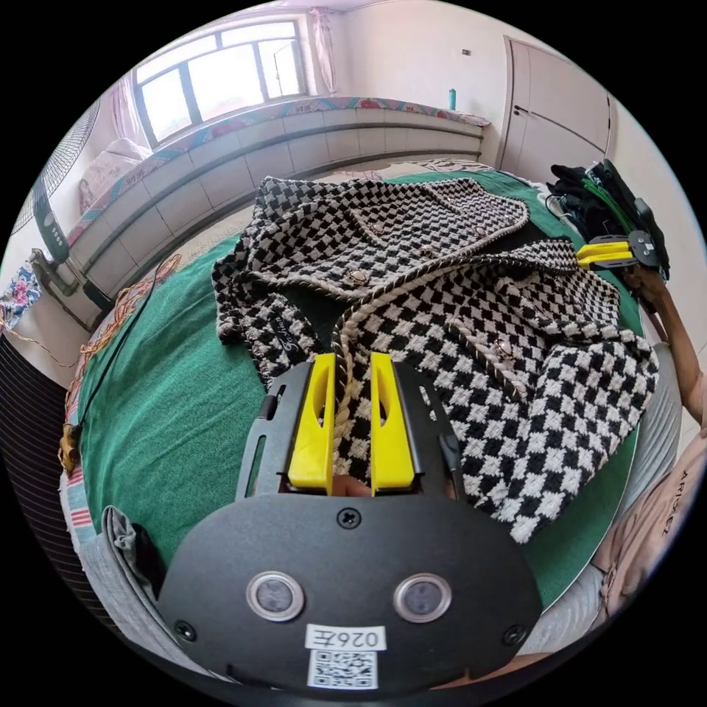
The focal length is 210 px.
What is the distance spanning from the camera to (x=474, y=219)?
30.6 centimetres

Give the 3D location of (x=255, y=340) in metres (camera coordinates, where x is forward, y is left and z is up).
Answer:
(0.200, 0.104, 0.020)

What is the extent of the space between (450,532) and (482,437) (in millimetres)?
132

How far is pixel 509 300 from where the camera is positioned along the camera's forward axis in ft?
0.650

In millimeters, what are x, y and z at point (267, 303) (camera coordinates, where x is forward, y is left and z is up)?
(216, 100, 64)

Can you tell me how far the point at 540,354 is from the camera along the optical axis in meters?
0.176

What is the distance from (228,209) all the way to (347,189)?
844 millimetres

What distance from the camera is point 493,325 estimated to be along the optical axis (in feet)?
0.633

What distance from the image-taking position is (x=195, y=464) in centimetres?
16.1

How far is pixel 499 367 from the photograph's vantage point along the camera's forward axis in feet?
0.552

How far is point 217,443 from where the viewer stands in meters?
0.170

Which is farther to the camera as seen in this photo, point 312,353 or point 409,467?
point 312,353

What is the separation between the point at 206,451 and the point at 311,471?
0.180 metres

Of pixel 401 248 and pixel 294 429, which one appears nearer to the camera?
pixel 294 429

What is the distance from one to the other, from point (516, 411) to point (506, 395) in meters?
0.017

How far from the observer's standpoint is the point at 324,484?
62 mm

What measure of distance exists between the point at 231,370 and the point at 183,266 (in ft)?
1.213

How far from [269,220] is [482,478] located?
397mm

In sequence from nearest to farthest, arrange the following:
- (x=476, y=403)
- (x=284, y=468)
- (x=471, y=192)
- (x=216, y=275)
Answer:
1. (x=284, y=468)
2. (x=476, y=403)
3. (x=216, y=275)
4. (x=471, y=192)

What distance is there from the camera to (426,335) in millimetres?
190

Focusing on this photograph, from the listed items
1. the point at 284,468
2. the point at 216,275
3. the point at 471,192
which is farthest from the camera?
the point at 471,192

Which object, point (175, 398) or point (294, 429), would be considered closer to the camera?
point (294, 429)

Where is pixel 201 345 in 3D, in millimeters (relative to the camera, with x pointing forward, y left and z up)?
(234, 210, 21)
